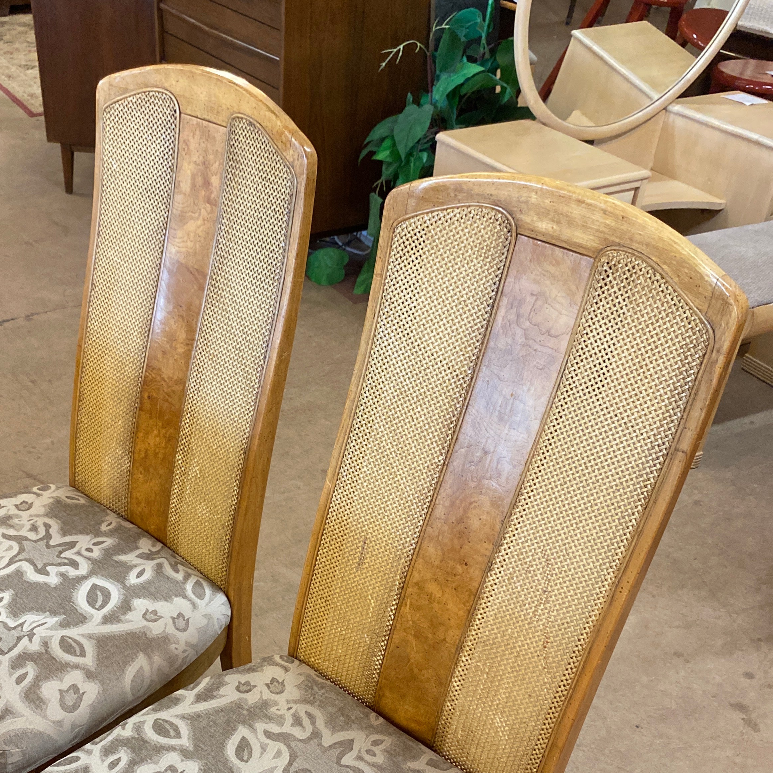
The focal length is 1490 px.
- camera-nearest of the caned chair back panel at <505, 465> and the green potted plant: the caned chair back panel
- more remote of the surface at <528, 609> and the surface at <194, 575>: the surface at <194, 575>
- more distant of the surface at <635, 67> / the surface at <167, 605>: the surface at <635, 67>
- 3D dist the green potted plant at <437, 109> to the caned chair back panel at <505, 465>: 1.89 m
- Euclidean the surface at <528, 609>–the surface at <167, 605>: 0.46 m
